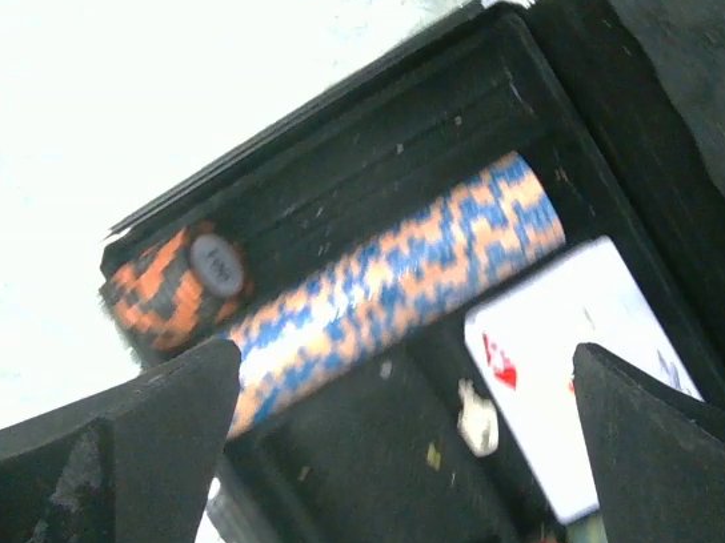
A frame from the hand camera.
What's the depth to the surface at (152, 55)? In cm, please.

Maybe 27.2 cm.

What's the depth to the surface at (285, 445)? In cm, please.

Maybe 26.4 cm.

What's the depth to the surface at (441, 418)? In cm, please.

Maybe 25.0 cm.

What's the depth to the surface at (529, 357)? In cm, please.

Maybe 22.8 cm.

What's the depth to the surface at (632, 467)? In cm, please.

Maybe 10.0 cm.

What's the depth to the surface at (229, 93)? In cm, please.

Maybe 26.8 cm.

